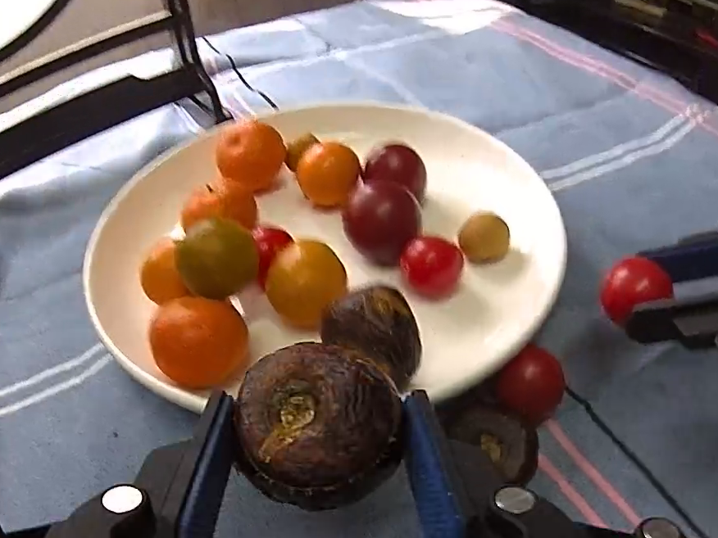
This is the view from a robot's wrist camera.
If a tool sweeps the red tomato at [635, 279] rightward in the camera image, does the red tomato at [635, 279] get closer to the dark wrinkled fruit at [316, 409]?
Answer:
no
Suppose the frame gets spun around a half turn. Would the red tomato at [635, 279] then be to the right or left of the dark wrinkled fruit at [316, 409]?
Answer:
left
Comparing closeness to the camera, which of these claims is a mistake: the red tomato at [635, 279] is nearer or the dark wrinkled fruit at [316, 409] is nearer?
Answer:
the red tomato is nearer
